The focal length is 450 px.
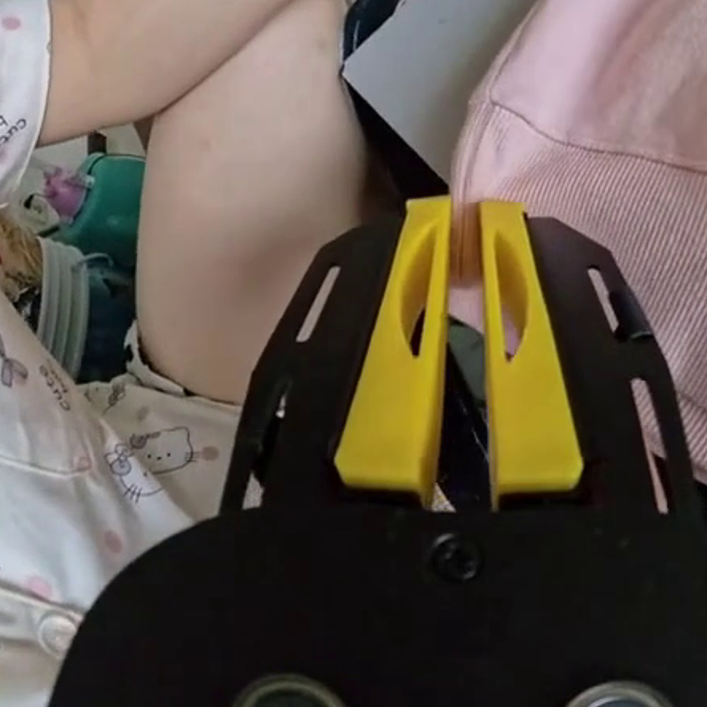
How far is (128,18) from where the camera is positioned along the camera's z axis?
211mm

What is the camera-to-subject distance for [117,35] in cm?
21.7

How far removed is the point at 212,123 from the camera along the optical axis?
11.15 inches

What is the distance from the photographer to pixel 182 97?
10.93 inches

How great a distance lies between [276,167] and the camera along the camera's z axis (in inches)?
11.60

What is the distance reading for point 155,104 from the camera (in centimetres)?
27.0

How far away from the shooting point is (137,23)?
0.214 meters

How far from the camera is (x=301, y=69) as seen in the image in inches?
10.84

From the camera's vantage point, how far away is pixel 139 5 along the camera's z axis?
0.207 m
